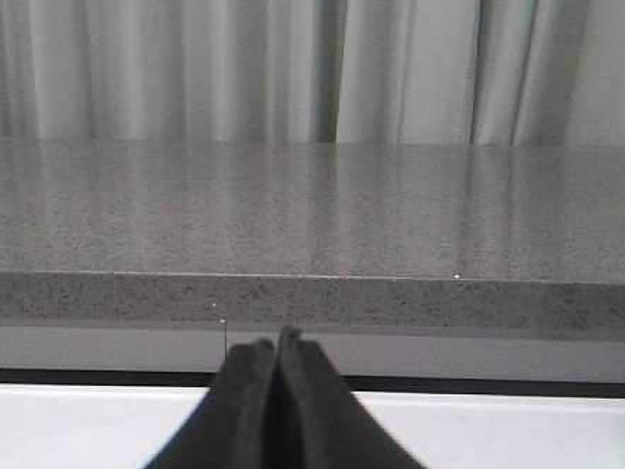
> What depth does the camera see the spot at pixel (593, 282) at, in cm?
Approx. 52.1 centimetres
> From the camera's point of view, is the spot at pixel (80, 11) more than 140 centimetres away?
No
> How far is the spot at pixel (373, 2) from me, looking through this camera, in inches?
Approx. 42.1 inches
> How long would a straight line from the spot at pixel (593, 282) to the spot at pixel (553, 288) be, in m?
Approx. 0.029 metres
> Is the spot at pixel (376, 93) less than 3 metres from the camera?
Yes
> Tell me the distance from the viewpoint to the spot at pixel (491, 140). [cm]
Approx. 111.4 centimetres
